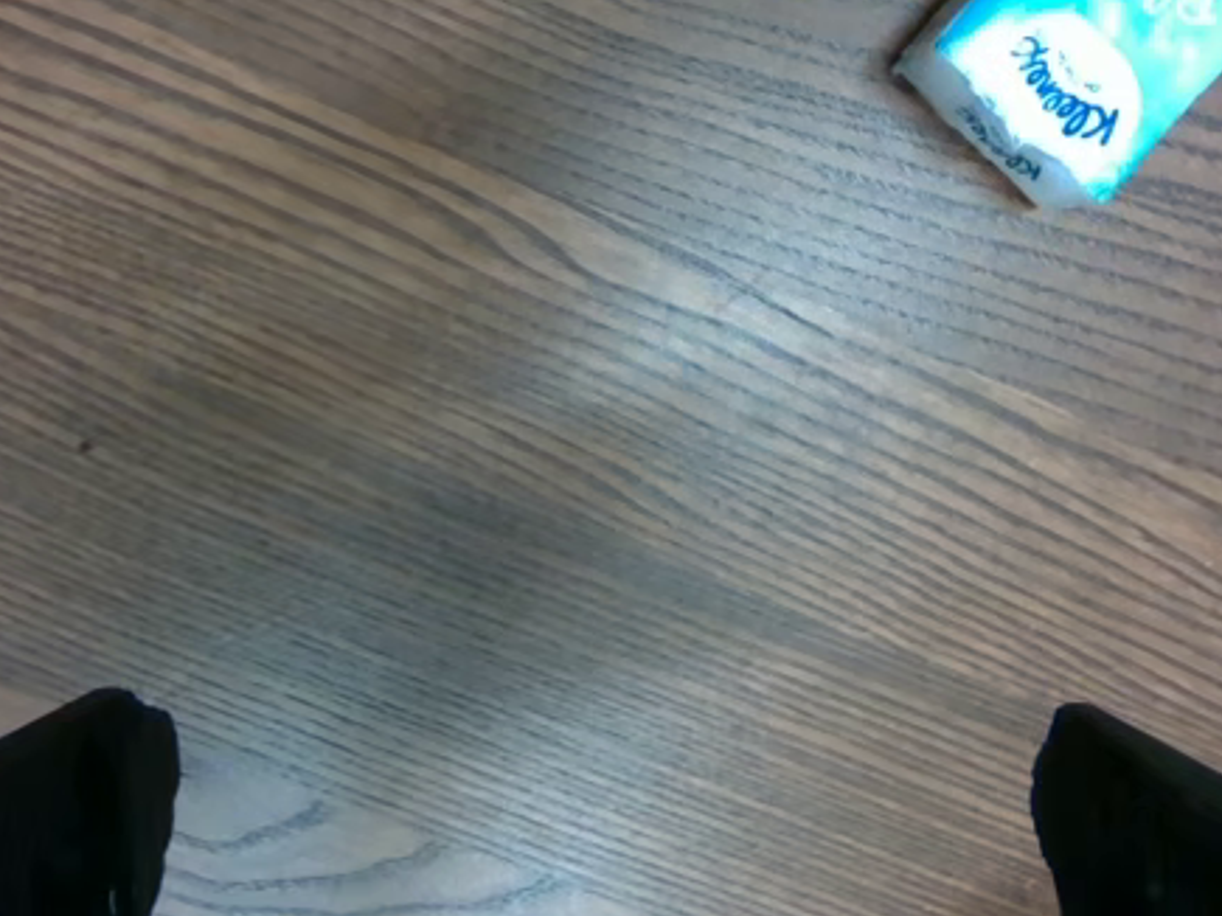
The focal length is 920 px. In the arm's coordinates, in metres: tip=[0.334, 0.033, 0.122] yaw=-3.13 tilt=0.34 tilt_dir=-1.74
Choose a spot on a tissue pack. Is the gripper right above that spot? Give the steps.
Tissue pack: pixel (1094, 29)
Where the gripper would land: (558, 495)
Error right in the image ≈ 0.110 m
Error up in the image ≈ 0.104 m
Image right, in the arm's axes = (cos(yaw), sin(yaw)) = (cos(-3.13), sin(-3.13)) = (-1.000, -0.012)
Image up, in the arm's axes = (-sin(yaw), cos(yaw)) = (0.012, -1.000)
Move = error right * image right + error up * image up = 0.110 * (-1.000, -0.012) + 0.104 * (0.012, -1.000) = (-0.109, -0.105) m
Goal = tip + move = (0.334, 0.033) + (-0.109, -0.105) = (0.225, -0.072) m
Length of the move = sqrt((-0.109)^2 + (-0.105)^2) = 0.151 m
Lined up (within 0.02 m)? 0.151 >= 0.02, so no
